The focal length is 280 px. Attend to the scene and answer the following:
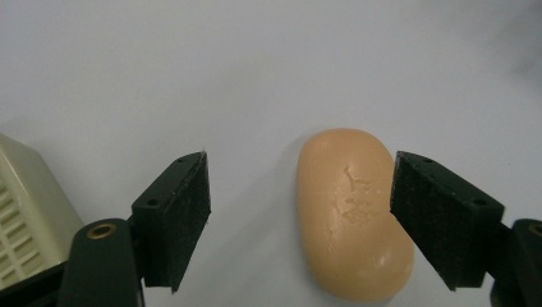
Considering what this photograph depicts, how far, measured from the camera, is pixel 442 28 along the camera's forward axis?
0.231m

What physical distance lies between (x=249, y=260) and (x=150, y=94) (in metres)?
0.136

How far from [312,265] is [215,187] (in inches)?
2.84

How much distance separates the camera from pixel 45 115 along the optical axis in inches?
7.53

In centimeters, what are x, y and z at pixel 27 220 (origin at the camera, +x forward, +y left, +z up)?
(12.9, 11.4, -3.1)

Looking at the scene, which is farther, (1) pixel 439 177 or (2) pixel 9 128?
(2) pixel 9 128

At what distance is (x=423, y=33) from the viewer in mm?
228

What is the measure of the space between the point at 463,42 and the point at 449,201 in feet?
0.702

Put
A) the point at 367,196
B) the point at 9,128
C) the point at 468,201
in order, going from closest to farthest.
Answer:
the point at 468,201 → the point at 367,196 → the point at 9,128

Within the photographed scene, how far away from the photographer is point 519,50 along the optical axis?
0.220 metres

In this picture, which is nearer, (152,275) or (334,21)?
(152,275)

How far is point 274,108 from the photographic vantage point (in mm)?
194

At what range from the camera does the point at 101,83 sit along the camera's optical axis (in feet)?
0.669

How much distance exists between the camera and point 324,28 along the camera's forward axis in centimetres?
23.0

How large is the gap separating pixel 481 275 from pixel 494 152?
0.482 feet

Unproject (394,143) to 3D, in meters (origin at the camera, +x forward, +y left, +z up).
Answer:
(0.182, -0.081, 0.006)

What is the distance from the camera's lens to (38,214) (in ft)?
0.424

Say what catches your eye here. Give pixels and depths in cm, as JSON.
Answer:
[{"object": "tray", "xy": [26, 211], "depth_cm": 13.1}, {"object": "white table", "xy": [192, 77], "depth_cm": 20.7}]
